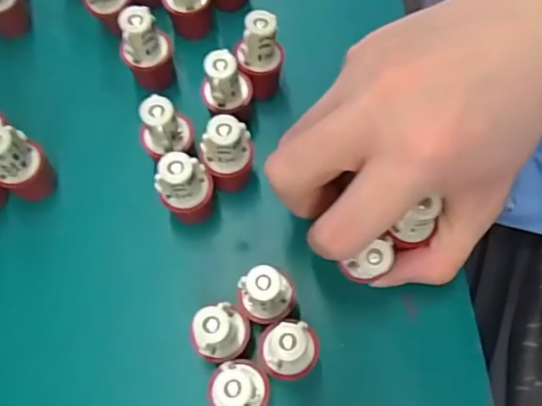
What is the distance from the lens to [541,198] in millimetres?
338

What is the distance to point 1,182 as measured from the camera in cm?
25.6

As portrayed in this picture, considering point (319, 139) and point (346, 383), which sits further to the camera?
point (346, 383)

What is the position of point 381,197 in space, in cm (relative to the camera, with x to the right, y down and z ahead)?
(3.9, -0.2, 19.7)

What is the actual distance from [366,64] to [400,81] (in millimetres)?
22

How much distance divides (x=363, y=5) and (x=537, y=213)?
0.164m

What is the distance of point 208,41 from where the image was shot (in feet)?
1.009

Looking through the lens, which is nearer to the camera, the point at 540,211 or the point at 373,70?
the point at 373,70

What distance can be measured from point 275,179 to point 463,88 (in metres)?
0.074

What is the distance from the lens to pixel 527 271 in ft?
1.082

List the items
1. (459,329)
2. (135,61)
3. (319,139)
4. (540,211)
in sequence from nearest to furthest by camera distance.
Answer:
(319,139)
(459,329)
(135,61)
(540,211)

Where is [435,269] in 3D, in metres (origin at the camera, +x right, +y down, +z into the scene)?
(0.070, 0.028, 0.233)

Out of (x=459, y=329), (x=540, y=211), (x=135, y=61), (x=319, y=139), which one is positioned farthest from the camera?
(x=540, y=211)

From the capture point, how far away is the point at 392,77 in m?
0.200

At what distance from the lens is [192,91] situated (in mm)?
317

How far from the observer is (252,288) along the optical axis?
21.3cm

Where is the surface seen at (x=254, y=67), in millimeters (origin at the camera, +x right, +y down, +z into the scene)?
(-7, -64, 270)

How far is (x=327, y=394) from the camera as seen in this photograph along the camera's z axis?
0.831ft

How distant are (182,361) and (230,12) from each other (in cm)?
33.7

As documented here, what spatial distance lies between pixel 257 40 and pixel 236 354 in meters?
0.137

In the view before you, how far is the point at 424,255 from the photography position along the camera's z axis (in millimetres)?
232

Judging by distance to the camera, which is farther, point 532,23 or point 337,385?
point 337,385

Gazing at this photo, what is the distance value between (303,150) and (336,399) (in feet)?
0.389
